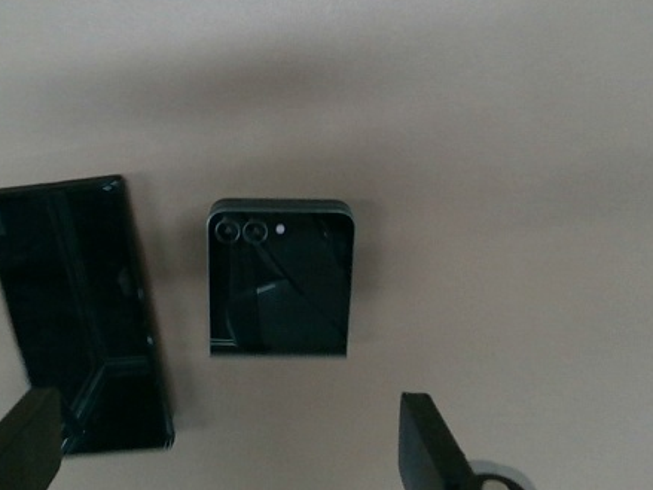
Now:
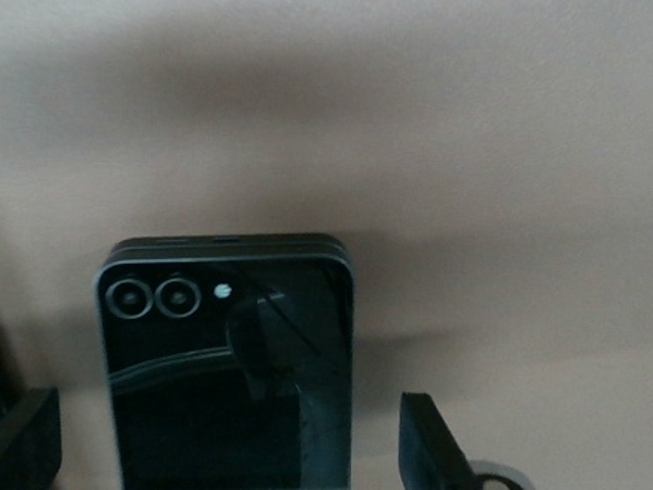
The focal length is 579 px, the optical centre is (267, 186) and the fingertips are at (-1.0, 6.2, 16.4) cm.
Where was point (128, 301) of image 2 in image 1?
[226, 232]
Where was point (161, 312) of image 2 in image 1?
[245, 239]
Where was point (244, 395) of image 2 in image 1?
[288, 292]
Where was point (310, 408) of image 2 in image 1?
[324, 301]
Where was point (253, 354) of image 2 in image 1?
[295, 263]
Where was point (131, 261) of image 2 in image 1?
[228, 210]
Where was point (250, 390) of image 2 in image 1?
[292, 284]
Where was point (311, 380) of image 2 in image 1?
[327, 285]
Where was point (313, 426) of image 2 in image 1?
[325, 313]
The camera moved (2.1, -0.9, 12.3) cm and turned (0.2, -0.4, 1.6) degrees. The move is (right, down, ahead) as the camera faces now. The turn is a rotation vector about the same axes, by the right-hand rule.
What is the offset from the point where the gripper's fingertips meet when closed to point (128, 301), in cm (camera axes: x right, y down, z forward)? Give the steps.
Same point in image 1: (226, 232)
Lens distortion: small
Corrected for the turn = (226, 232) rotated by (-0.2, 0.4, -1.6) degrees = (231, 235)
Disparity in x = 231 - 128 = 103 px
Pixels from centre = 231 - 267 = -36 px
Depth = (focal length · move right - pixels from centre · move ahead) / disparity = (579 · 2.1 - (-36) · 12.3) / 103 = (1215.9 - (-442.8)) / 103 = 1658.7 / 103 = 16.1 cm
Right of the camera = (x - centre x) · depth / focal length = (128 - 267) · 16.1 / 579 = -3.9 cm
Down from the camera = (y - centre y) · depth / focal length = (301 - 186) · 16.1 / 579 = 3.2 cm
Offset = (right, down, depth) - fingertips = (-3.9, 3.2, 16.1) - (-1.0, 6.2, 16.4) = (-2.9, -3.0, -0.3) cm
Between the fingers? no
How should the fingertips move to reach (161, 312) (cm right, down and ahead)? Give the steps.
Same point in image 1: (245, 239)
Lens distortion: small
Corrected for the turn = (245, 239) rotated by (-0.2, 0.4, -1.6) degrees = (251, 242)
Disparity in x = 251 - 161 = 90 px
Pixels from centre = 251 - 267 = -16 px
Depth = (focal length · move right - pixels from centre · move ahead) / disparity = (579 · 2.1 - (-16) · 12.3) / 90 = (1215.9 - (-196.8)) / 90 = 1412.7 / 90 = 15.7 cm
Right of the camera = (x - centre x) · depth / focal length = (161 - 267) · 15.7 / 579 = -2.9 cm
Down from the camera = (y - centre y) · depth / focal length = (312 - 186) · 15.7 / 579 = 3.4 cm
Offset = (right, down, depth) - fingertips = (-2.9, 3.4, 15.7) - (-1.0, 6.2, 16.4) = (-1.9, -2.8, -0.7) cm
Between the fingers? no
